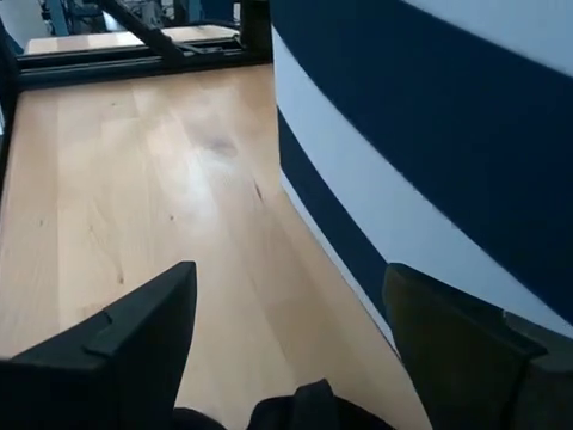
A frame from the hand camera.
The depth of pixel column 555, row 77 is 10.9 centimetres.
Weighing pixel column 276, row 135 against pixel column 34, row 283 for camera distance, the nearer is pixel column 34, row 283.
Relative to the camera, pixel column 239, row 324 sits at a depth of 27.8 centimetres.
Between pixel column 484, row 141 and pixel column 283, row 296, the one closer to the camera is pixel column 484, row 141.
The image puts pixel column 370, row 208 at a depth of 22.8 centimetres.
